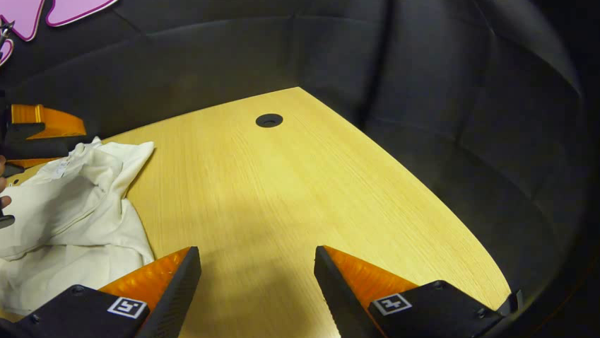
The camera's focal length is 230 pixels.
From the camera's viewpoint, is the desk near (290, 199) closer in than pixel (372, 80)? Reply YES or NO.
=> YES
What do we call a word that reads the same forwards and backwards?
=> A word that reads the same in both directions is called a palindrome.
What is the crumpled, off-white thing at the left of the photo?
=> It is a piece of fabric, possibly a garment.
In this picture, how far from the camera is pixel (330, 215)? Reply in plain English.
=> It's about 0.273 meters away.
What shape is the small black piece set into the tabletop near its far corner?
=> Round, like a disc
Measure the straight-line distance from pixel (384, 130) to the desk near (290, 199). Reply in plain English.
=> My estimate is 0.426 meters.
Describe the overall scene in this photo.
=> A gripper with orange and black fingers reaches over a light wood surface, with crumpled pale fabric lying at the left. Dark, padded-looking material surrounds the surface, and some pink shapes hang in the top left corner.
